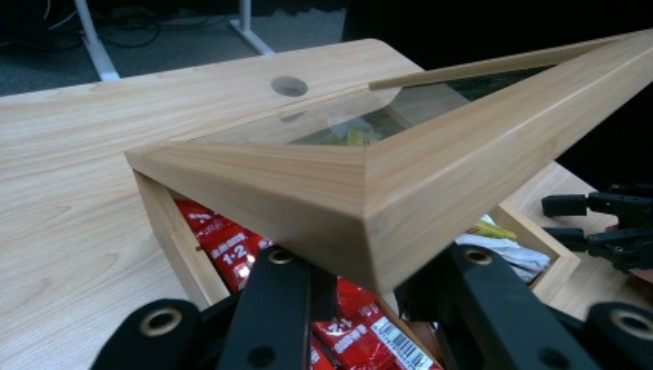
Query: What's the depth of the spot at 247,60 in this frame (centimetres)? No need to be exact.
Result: 48 centimetres
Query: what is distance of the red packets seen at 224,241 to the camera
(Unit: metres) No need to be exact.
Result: 0.19 metres
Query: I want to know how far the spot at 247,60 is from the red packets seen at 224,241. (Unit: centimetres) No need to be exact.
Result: 36 centimetres
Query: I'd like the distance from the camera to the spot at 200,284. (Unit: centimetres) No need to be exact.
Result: 18 centimetres
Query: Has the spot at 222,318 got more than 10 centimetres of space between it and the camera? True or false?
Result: false
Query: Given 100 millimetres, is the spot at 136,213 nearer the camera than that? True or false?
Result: false
